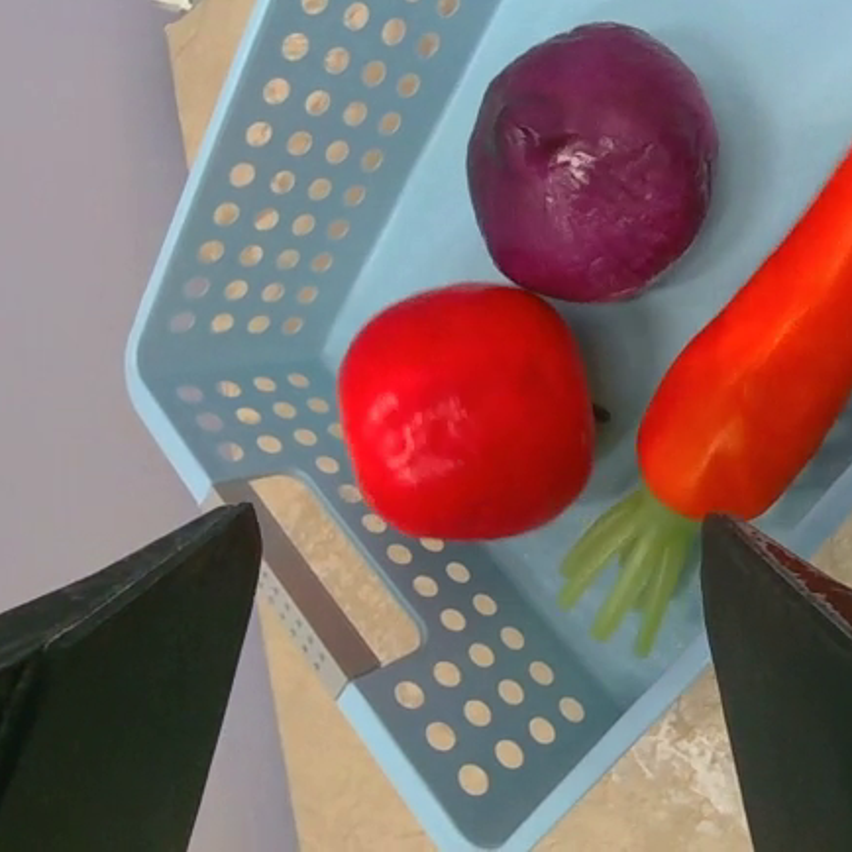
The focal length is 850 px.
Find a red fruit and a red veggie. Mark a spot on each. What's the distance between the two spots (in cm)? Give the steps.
Red fruit: pixel (464, 391), depth: about 22.2 cm
Red veggie: pixel (766, 372), depth: about 18.5 cm
Gap in the image plane: about 6.9 cm
Depth gap = 22.2 - 18.5 = 3.7 cm
Straight-line distance = sqrt(gap in the image plane^2 + depth gap^2) = sqrt(6.9^2 + 3.7^2) = 7.8 cm
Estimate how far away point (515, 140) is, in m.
0.219
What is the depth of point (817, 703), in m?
0.091
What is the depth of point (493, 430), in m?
0.222
